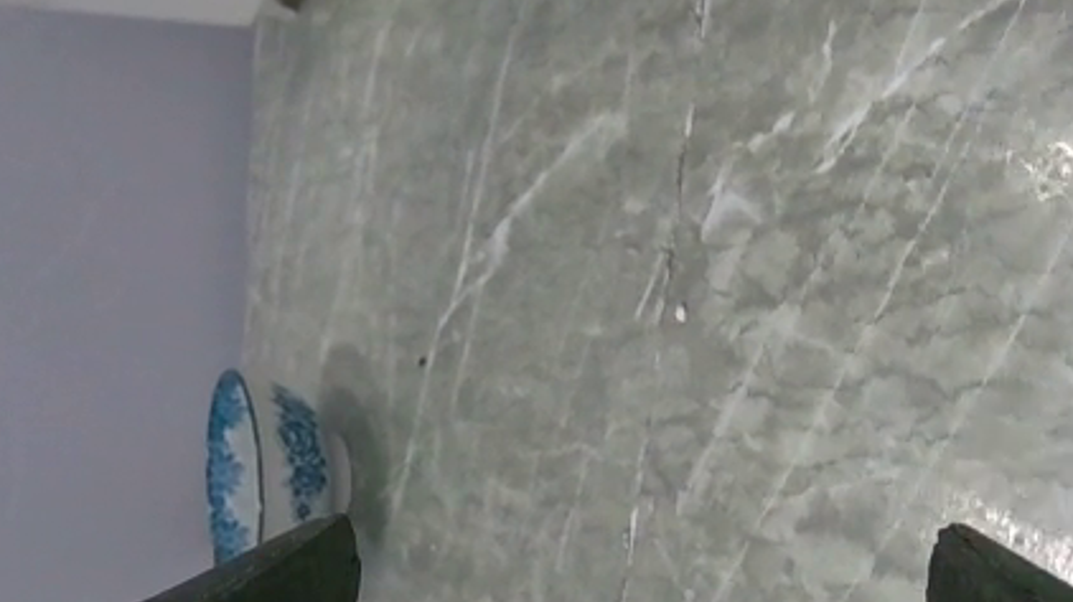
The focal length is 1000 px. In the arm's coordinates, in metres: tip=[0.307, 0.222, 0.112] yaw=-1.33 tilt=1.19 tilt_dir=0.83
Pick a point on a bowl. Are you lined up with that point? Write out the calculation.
Bowl: at (275, 471)
Where the gripper would land, going straight down: (1036, 512)
Offset right in the picture ~ -0.381 m
Offset up in the picture ~ -0.004 m
Picture right, in the arm's axes = (cos(yaw), sin(yaw)) = (cos(-1.33), sin(-1.33)) = (0.238, -0.971)
Picture up, in the arm's axes = (-sin(yaw), cos(yaw)) = (0.971, 0.238)
Move = offset right * picture right + offset up * picture up = -0.381 * (0.238, -0.971) + (-0.004) * (0.971, 0.238) = (-0.095, 0.369) m
Goal = tip + move = (0.307, 0.222) + (-0.095, 0.369) = (0.212, 0.591) m
Distance to move = sqrt((-0.095)**2 + 0.369**2) = 0.381 m
Lined up (within 0.02 m)? 0.381 >= 0.02, so no
